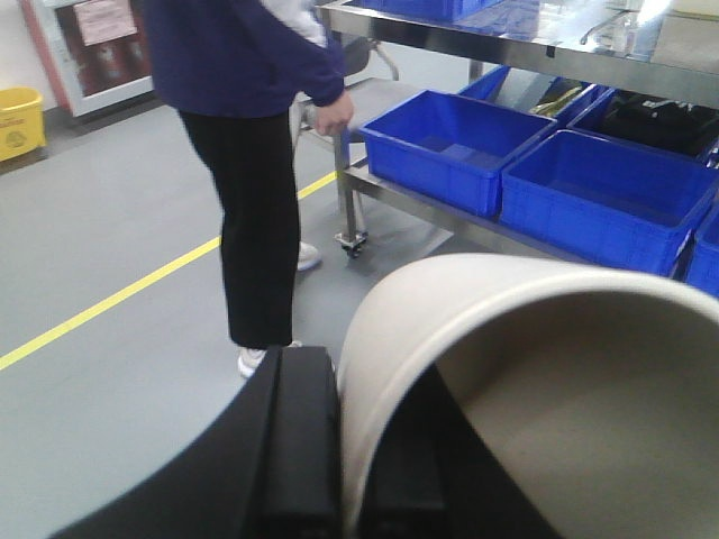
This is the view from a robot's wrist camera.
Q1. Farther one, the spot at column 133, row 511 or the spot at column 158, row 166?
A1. The spot at column 158, row 166.

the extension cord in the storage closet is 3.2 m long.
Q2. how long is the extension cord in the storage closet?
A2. 3.2 m

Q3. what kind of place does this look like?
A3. it looks like a workshop or warehouse with a grey floor and a yellow line on it.

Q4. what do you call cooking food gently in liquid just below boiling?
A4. simmering

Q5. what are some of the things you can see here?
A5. a person, blue bins, metal shelving, a yellow container and a pale curved object up close

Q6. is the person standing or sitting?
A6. the person is standing up.

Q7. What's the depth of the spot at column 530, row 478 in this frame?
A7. 135 mm.

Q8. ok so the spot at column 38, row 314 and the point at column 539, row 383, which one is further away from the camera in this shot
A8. The spot at column 38, row 314.

